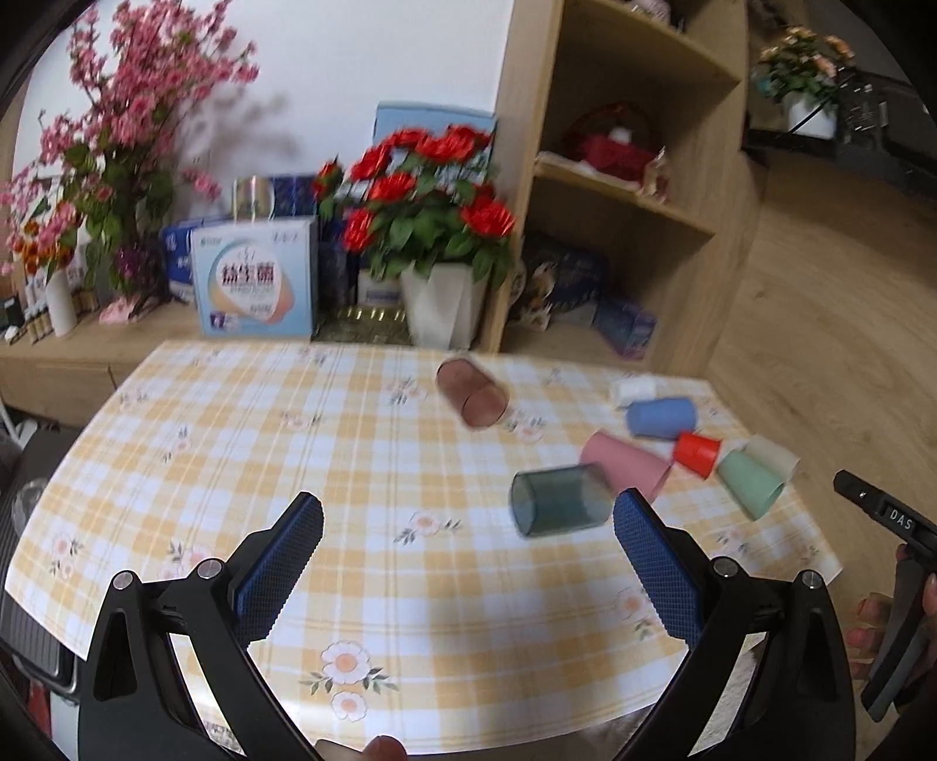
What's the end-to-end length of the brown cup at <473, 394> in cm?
About 11.1 cm
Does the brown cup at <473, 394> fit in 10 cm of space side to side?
Yep
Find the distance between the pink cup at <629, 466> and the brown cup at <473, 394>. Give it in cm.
About 21.2 cm
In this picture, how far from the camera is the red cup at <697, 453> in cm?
About 43.9 cm
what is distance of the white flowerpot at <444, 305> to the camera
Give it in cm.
About 61.4 cm
